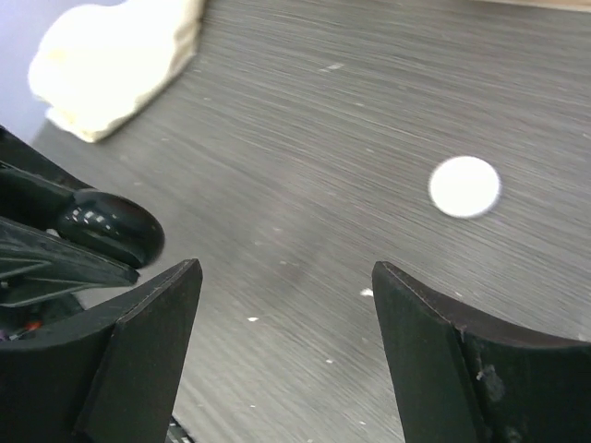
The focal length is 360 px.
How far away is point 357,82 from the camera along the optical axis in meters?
0.365

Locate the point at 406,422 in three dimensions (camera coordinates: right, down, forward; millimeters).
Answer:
(35, 59, 108)

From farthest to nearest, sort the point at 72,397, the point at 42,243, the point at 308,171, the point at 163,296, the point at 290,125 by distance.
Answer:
the point at 290,125, the point at 308,171, the point at 42,243, the point at 163,296, the point at 72,397

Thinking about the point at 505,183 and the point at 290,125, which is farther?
the point at 290,125

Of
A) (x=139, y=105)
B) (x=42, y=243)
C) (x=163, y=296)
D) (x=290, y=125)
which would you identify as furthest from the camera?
(x=139, y=105)

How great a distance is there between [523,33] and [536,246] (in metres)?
0.192

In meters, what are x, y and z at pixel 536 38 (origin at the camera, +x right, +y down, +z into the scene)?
(0.210, -0.160, 0.307)

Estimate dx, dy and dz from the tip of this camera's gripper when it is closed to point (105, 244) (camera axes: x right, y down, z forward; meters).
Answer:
(-0.080, -0.010, 0.011)

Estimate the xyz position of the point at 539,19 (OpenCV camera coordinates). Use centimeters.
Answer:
(21.5, -17.8, 31.1)

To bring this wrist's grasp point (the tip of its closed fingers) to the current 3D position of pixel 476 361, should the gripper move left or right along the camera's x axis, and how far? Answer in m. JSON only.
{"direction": "right", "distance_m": 0.037}

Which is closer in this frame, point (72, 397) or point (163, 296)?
point (72, 397)

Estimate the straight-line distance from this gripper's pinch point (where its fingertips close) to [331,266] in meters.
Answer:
0.171

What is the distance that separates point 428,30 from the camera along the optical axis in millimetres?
351

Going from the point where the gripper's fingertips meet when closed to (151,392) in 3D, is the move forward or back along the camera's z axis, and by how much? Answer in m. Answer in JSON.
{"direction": "back", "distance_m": 0.048}

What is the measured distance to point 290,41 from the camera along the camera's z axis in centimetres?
42.1

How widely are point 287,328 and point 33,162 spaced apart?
22.1 cm

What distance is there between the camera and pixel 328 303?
30.6cm

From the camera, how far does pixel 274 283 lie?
1.087 ft

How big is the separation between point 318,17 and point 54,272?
0.387m

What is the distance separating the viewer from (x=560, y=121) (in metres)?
0.279

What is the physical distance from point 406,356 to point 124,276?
131 mm

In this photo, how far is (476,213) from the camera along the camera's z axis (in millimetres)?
269

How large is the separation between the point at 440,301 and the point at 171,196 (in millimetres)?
371

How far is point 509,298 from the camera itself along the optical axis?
25.6 centimetres

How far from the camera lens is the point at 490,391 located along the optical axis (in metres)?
0.063

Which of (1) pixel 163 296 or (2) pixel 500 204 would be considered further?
(2) pixel 500 204

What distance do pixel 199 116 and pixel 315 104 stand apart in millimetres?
152
